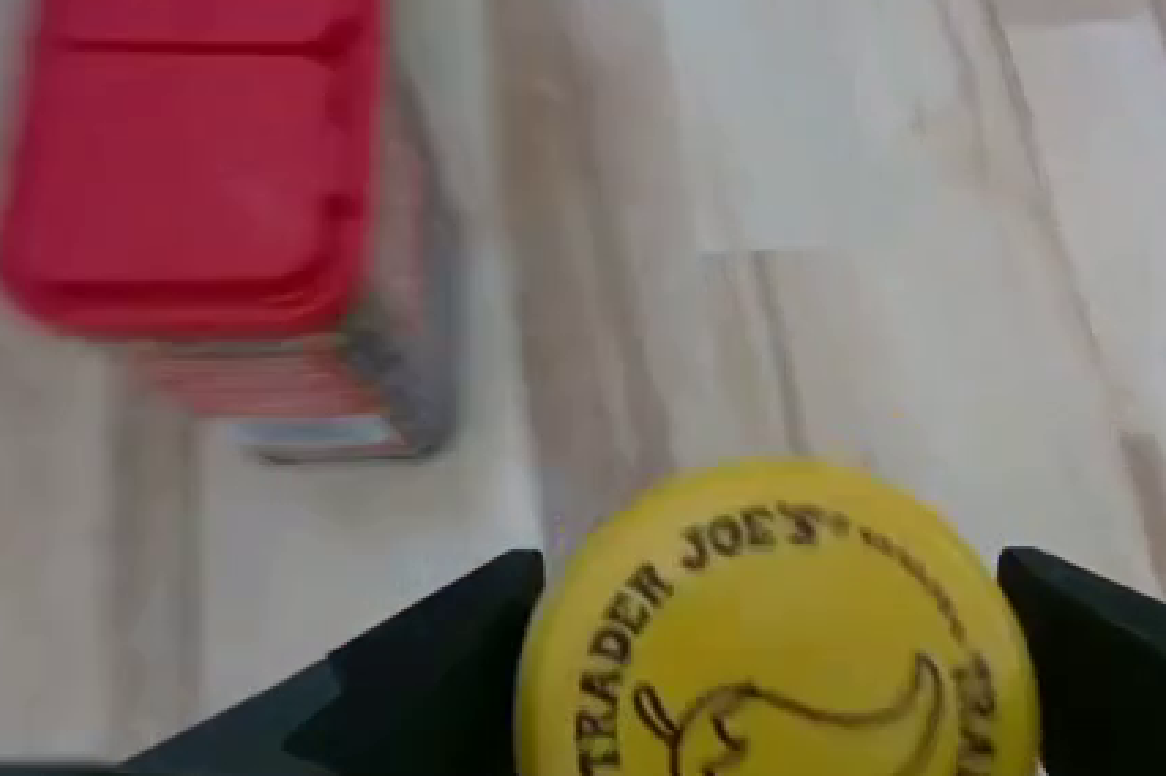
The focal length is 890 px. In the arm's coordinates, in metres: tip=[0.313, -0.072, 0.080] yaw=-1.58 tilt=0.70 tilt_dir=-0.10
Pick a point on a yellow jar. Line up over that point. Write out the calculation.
Yellow jar: pixel (779, 709)
Where the gripper would land: (784, 596)
Gap right in the picture ≈ -0.005 m
Gap up in the picture ≈ -0.015 m
Picture right, in the arm's axes = (cos(yaw), sin(yaw)) = (cos(-1.58), sin(-1.58)) = (-0.009, -1.000)
Picture up, in the arm's axes = (-sin(yaw), cos(yaw)) = (1.000, -0.009)
Move = gap right × picture right + gap up × picture up = -0.005 × (-0.009, -1.000) + (-0.015) × (1.000, -0.009) = (-0.015, 0.005) m
Target = tip + move = (0.313, -0.072) + (-0.015, 0.005) = (0.298, -0.067) m
Length of the move = √((-0.015)² + 0.005²) = 0.016 m
Lined up to begin with (within 0.02 m)? 0.016 < 0.02, so yes
